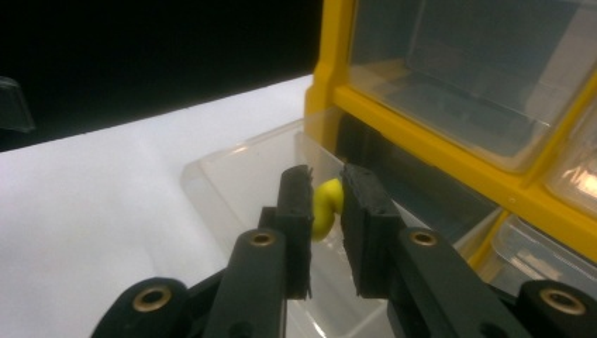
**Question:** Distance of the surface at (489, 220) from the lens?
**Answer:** 13.4 centimeters

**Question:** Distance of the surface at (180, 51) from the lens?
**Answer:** 37.6 centimeters

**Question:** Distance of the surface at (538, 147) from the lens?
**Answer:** 12.5 centimeters

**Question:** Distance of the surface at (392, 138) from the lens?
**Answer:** 17.6 centimeters

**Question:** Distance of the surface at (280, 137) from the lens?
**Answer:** 19.2 centimeters

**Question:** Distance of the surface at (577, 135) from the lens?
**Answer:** 11.2 centimeters

